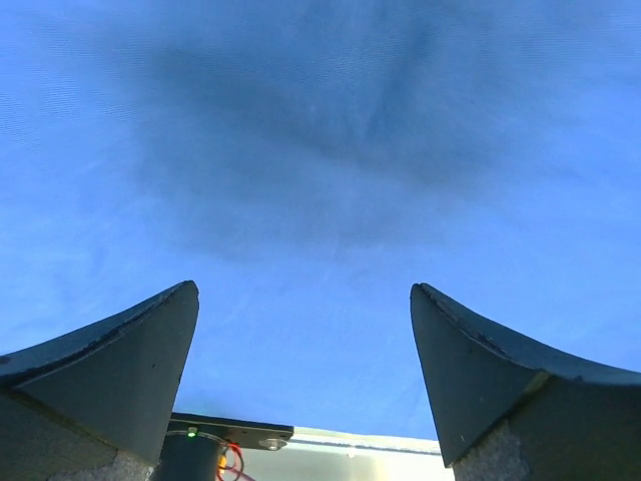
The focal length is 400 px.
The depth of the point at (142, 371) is 4.1 inches.
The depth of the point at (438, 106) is 5.6 inches.
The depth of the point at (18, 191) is 6.7 inches.
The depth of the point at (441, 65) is 5.1 inches.
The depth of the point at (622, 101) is 5.5 inches.
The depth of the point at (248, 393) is 13.0 inches.
